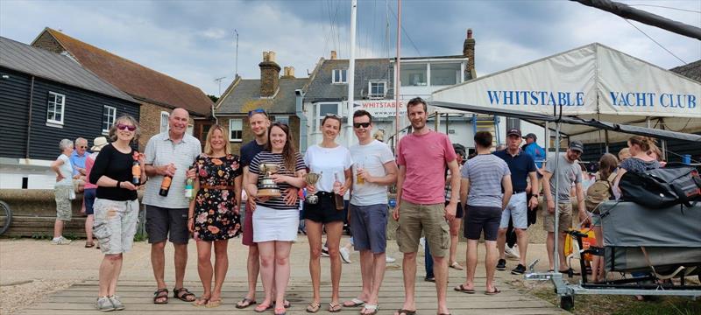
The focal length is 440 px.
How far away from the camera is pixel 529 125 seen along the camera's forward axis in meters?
26.0

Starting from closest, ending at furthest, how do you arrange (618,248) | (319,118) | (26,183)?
(618,248)
(26,183)
(319,118)

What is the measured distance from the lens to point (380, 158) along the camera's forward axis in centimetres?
424

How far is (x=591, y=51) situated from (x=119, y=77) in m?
30.0

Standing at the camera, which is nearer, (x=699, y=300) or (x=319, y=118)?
(x=699, y=300)

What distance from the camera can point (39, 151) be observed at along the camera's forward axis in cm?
2089

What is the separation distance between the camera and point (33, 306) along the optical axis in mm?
4203

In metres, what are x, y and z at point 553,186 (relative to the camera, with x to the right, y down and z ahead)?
(2.80, 0.41, 6.12)

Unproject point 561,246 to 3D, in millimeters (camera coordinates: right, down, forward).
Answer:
(2918, 1232, 6137)

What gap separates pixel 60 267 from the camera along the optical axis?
615cm

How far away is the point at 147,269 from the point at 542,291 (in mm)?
5074

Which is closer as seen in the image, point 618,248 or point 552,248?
point 618,248

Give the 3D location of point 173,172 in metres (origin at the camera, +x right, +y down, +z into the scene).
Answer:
(-1.71, 0.15, 4.27)

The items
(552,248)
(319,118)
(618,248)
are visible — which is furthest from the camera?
(319,118)

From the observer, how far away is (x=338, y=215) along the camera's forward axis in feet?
13.6

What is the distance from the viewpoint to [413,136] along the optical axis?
13.7 feet

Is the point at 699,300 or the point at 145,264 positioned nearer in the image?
the point at 699,300

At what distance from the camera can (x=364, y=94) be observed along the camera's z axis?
101 feet

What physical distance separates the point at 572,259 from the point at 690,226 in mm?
3817

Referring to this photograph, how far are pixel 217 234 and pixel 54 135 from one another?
22019 millimetres

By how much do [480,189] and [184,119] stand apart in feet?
10.8

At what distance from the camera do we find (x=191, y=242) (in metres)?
8.24

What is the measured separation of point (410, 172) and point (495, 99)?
5.09 metres
